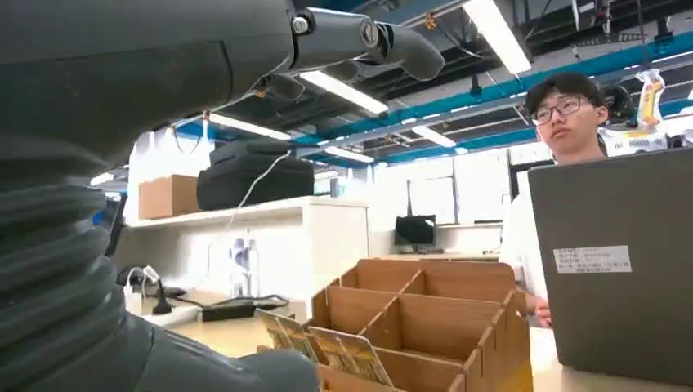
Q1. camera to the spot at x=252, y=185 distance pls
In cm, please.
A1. 79.6 centimeters.

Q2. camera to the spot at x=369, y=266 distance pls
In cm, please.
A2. 41.7 centimeters.

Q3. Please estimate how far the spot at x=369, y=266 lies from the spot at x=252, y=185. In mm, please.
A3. 460 millimeters.

